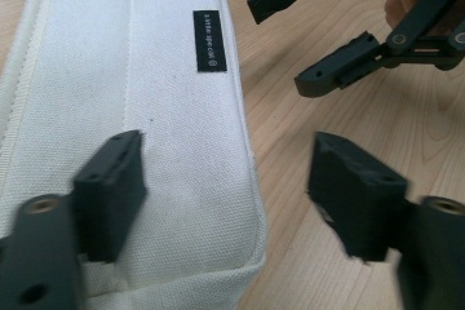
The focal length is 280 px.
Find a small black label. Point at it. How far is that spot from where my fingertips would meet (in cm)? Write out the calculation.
Where the fingertips would meet: pixel (234, 160), depth ≈ 11.2 cm
Small black label: pixel (209, 40), depth ≈ 11.8 cm
Ahead = object depth − fingertip depth = 11.8 − 11.2 = 0.6 cm
Right of the fingertips ≈ -1.0 cm
Down from the fingertips ≈ -5.0 cm
Straight-line distance = √(ahead² + right² + down²) = √(0.6² + (-1.0)² + (-5.0)²) = 5.1 cm
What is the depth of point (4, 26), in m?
0.165
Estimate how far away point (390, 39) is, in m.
0.129
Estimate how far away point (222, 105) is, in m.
0.102
